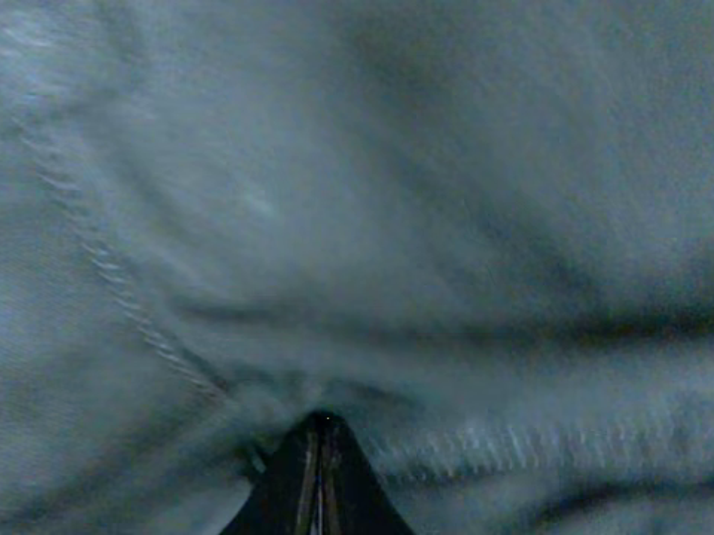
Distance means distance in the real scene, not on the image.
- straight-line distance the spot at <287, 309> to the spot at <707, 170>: 9 cm
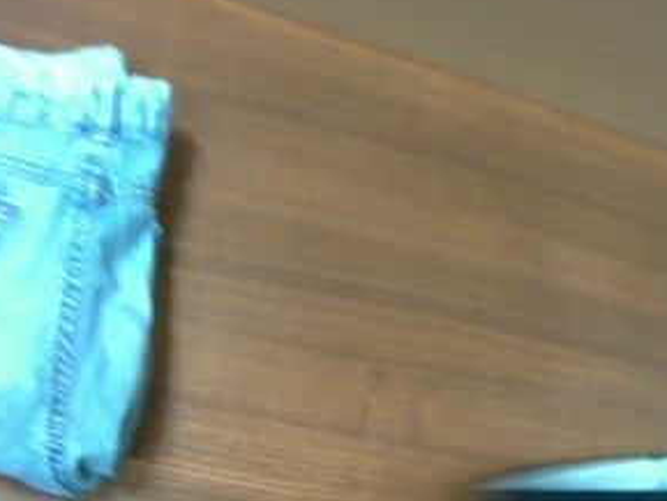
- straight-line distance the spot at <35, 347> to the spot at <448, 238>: 29 cm
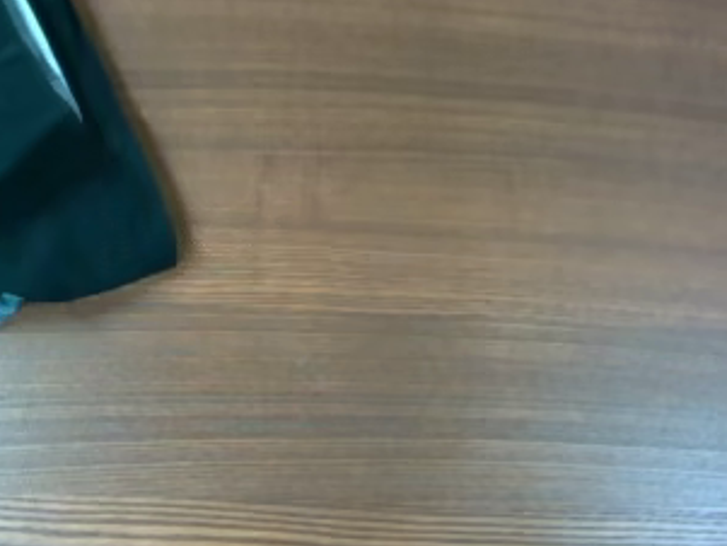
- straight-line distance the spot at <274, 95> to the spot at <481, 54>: 15 cm
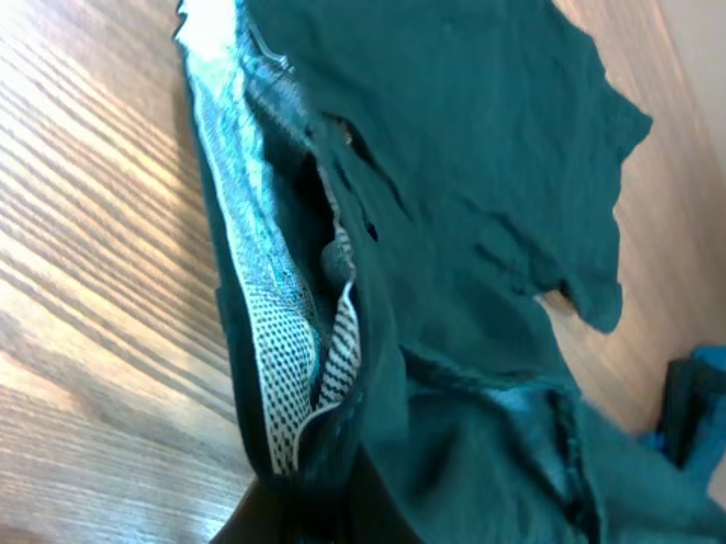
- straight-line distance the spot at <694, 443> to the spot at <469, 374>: 52 cm
